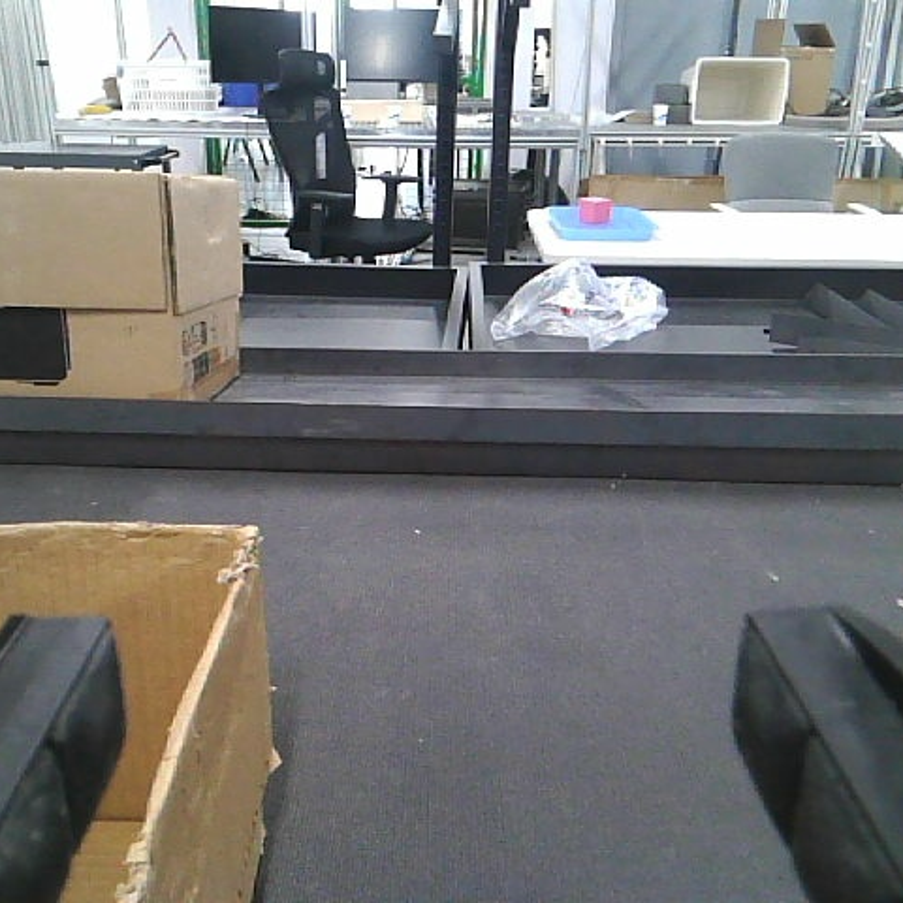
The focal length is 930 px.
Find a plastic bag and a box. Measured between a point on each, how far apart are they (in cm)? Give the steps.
Plastic bag: pixel (565, 300), depth ≈ 162.3 cm
Box: pixel (76, 283), depth ≈ 90.6 cm
Offset across the image ≈ 59.0 cm
Depth offset = 162.3 - 90.6 = 71.7 cm
Distance = √(offset across the image² + depth offset²) = √(59.0² + 71.7²) = 92.9 cm
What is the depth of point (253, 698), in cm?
44.5
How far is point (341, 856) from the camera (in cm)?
51.8
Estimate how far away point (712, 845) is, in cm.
52.5
